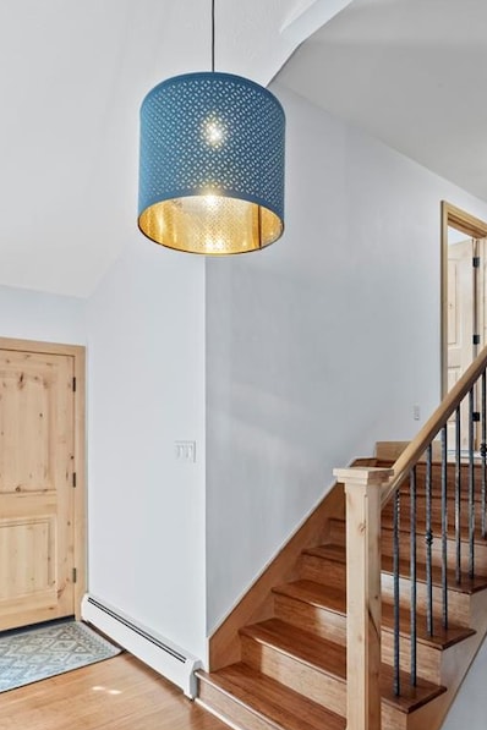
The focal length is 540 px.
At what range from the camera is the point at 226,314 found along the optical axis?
2829 millimetres

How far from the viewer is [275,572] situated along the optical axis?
2.90 m

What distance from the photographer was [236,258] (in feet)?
9.41

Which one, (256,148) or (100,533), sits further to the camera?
(100,533)

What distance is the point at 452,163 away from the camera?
4.45 metres

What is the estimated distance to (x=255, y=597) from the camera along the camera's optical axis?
110 inches

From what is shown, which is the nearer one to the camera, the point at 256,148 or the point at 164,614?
the point at 256,148

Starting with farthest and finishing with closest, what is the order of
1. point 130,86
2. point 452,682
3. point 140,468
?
point 140,468
point 130,86
point 452,682

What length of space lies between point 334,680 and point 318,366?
1.74 meters

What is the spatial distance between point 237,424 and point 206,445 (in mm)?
225

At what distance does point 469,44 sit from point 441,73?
0.28 m

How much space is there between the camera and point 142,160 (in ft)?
5.22

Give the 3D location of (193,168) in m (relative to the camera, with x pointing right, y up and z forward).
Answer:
(-0.13, 0.51, 1.48)

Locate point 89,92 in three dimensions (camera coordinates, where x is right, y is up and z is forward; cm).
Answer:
(-70, 122, 257)

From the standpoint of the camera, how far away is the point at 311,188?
3.40 metres

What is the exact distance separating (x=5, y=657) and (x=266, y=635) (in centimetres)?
169

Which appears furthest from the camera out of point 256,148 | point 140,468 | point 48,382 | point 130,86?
point 48,382

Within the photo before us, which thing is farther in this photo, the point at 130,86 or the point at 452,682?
the point at 130,86

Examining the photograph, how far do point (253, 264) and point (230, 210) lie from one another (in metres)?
1.07

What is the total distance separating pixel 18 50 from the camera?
229cm

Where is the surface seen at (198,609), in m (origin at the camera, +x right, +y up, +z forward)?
(-0.23, -1.28, 2.67)

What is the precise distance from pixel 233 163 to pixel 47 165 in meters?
1.77

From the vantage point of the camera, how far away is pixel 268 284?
3.04m
